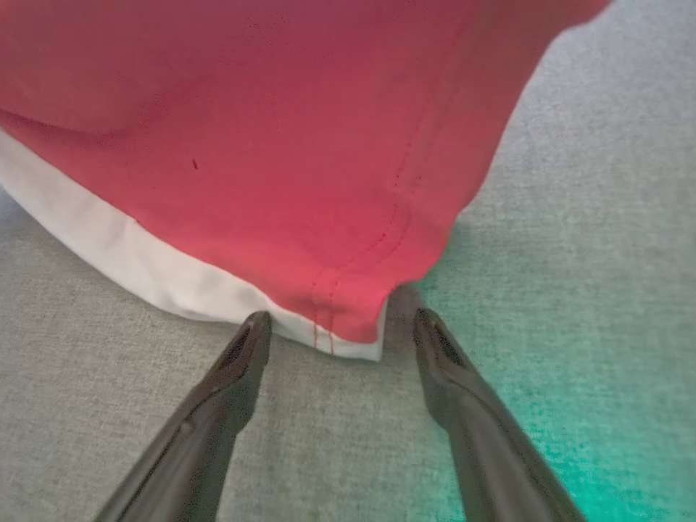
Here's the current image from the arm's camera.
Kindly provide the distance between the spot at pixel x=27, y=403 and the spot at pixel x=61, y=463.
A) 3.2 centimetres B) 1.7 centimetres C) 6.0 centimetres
A
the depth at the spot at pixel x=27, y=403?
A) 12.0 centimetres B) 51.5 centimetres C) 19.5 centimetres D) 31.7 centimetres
A
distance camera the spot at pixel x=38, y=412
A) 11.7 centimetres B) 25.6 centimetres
A
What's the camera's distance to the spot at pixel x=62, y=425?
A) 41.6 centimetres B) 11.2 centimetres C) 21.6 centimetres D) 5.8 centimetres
B
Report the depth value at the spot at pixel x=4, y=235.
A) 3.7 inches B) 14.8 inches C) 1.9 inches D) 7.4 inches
D
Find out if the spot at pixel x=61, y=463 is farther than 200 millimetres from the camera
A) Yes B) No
B
